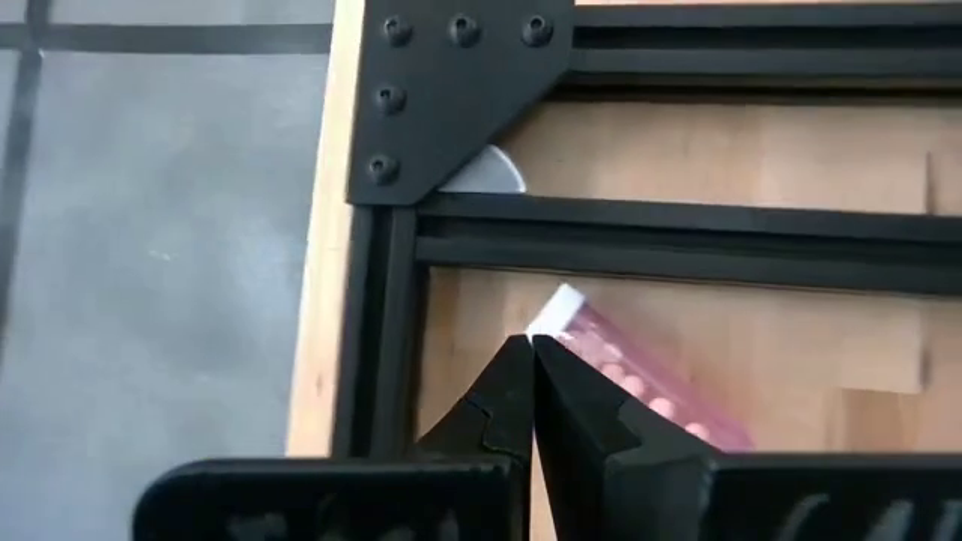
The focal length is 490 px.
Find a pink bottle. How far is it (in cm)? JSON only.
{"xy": [568, 320], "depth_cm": 14.0}
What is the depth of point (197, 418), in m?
1.075
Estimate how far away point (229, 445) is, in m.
1.057
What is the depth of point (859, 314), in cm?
13.8
